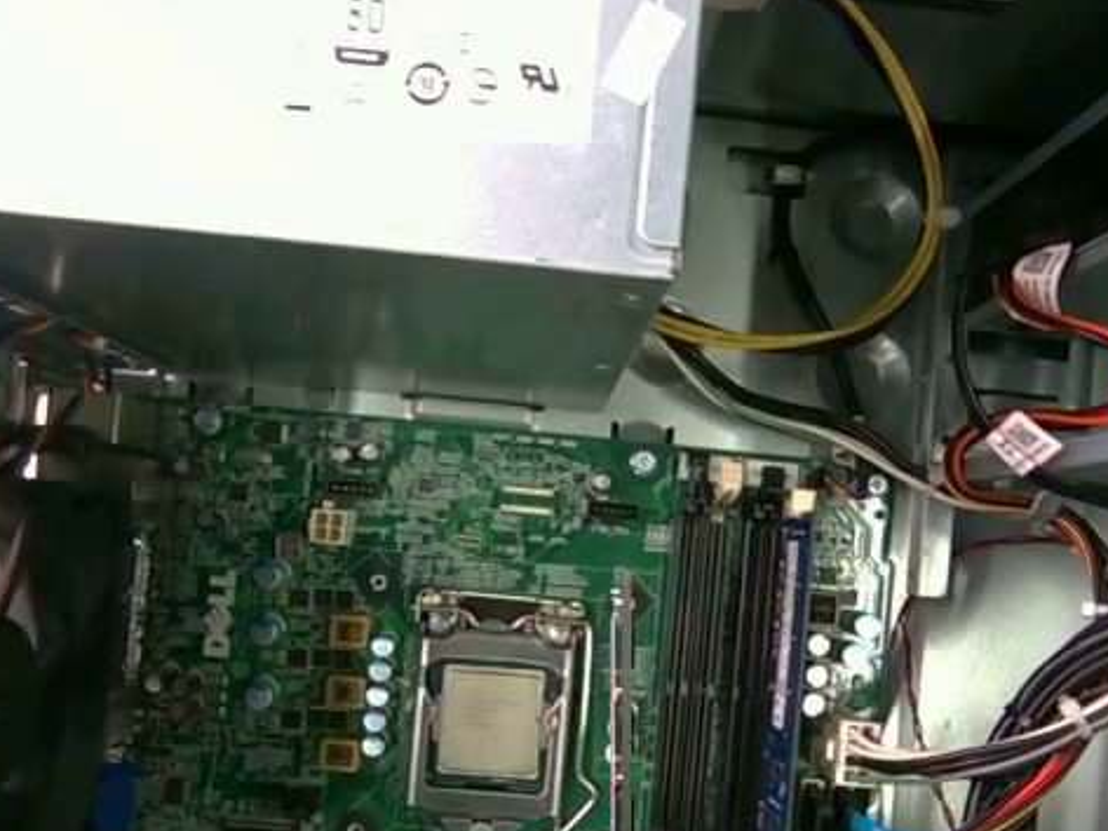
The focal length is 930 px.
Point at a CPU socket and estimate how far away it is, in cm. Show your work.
Pixel: (503, 684)
Opposite edges: (417, 712), (588, 718)
Apparent span = sqrt((588 - 417)^2 + (718 - 712)^2) = 171 px
Real span ≈ 5.1 cm
Distance = focal length * real span / apparent span = 930 * 5.1 / 171 = 27.7 cm
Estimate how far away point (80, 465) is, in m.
0.241
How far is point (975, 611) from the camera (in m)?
0.305
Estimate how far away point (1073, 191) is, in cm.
23.5
